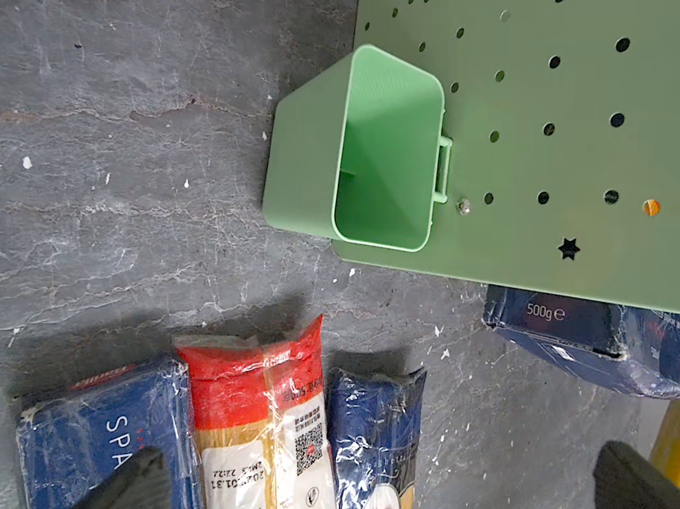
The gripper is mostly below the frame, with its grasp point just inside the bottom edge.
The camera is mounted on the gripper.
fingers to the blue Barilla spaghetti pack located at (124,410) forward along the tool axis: 0.09 meters
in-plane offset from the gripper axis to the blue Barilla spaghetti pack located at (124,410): left by 0.12 meters and down by 0.08 meters
